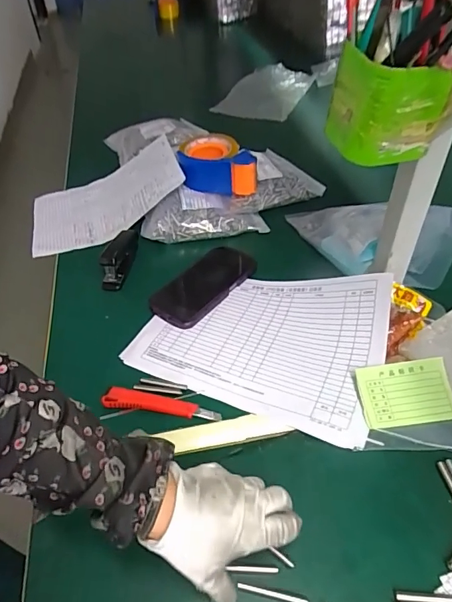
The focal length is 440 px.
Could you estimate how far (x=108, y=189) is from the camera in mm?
866

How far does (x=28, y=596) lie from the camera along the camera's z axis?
0.367 m

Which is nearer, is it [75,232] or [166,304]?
[166,304]

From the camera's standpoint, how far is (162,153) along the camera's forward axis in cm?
85.4

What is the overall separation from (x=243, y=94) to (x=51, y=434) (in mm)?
1264

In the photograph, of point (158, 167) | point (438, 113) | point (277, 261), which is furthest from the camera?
point (158, 167)

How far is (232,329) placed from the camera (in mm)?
601

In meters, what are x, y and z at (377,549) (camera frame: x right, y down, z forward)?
(0.135, 0.222, 0.391)

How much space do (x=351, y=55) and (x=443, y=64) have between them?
7.2cm

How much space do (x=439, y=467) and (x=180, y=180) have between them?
566mm

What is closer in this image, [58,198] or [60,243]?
[60,243]

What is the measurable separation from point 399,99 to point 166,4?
1903 mm

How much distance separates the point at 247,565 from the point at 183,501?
104 millimetres

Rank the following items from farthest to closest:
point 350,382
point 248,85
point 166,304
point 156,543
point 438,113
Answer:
point 248,85 → point 166,304 → point 350,382 → point 438,113 → point 156,543

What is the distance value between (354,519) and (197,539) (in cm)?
16.6

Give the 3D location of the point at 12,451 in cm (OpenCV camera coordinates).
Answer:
(-14.9, 10.5, 29.4)

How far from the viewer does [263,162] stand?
0.830 metres

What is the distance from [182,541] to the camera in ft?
1.054

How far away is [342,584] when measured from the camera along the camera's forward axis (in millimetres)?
369

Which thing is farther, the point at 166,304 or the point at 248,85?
the point at 248,85

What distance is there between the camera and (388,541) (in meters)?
0.396

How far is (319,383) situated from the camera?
20.18 inches

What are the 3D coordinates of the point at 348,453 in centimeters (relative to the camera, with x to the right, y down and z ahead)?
(12.3, 15.6, 45.0)
